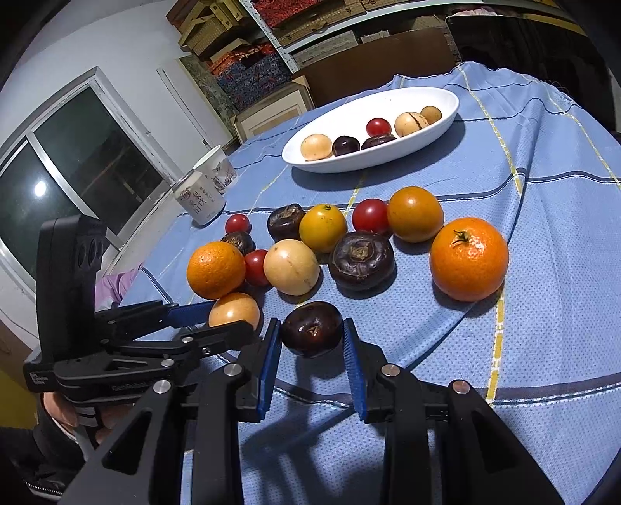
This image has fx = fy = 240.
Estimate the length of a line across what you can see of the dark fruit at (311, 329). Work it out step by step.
Real span ≈ 2.6 cm
Opposite edges: (302, 306), (322, 354)
Apparent span = √((322 − 302)² + (354 − 306)²) = 52 px
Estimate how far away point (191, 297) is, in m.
0.261
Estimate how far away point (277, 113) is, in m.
1.274
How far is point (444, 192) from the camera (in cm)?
17.1
